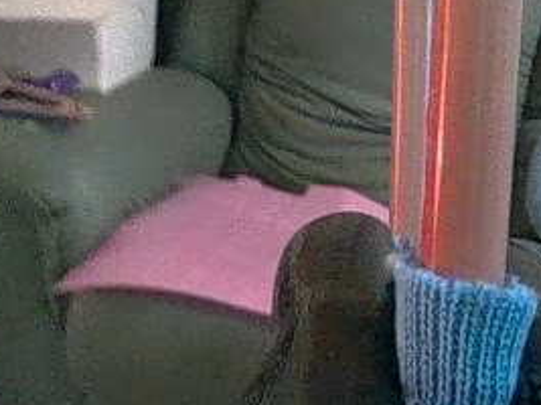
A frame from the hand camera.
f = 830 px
Query: Find the depth of point column 347, row 325.
A. 71 mm
B. 110 mm
C. 169 mm
D. 262 mm
Result: A
Query: Which is more close to camera, point column 225, row 282 or point column 412, row 146?
A. point column 412, row 146
B. point column 225, row 282
Result: A
Query: What's the 3D distance point column 347, row 325 to point column 325, row 195?
A. 5302 mm
B. 2555 mm
C. 1232 mm
D. 11000 mm
Result: C
Query: I need to know which is nearer the camera, point column 63, row 209 or point column 325, row 195.
A. point column 325, row 195
B. point column 63, row 209
Result: B
Query: More than 35 mm between the camera and point column 430, row 254?
A. Yes
B. No
Result: A
